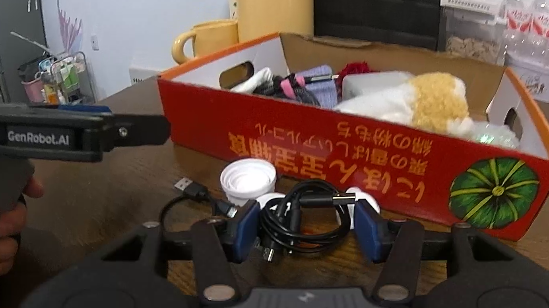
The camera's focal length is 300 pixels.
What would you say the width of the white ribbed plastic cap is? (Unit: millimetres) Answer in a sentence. The true width of the white ribbed plastic cap is 42 mm.
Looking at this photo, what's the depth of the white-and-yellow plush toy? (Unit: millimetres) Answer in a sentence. The photo places the white-and-yellow plush toy at a depth of 190 mm.
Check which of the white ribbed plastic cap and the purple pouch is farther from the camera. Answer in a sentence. Comparing how far the white ribbed plastic cap and the purple pouch are from the camera, the farther is the purple pouch.
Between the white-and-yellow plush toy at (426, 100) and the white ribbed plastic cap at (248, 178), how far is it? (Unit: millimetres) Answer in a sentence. The segment joining the white ribbed plastic cap and the white-and-yellow plush toy has a length of 138 mm.
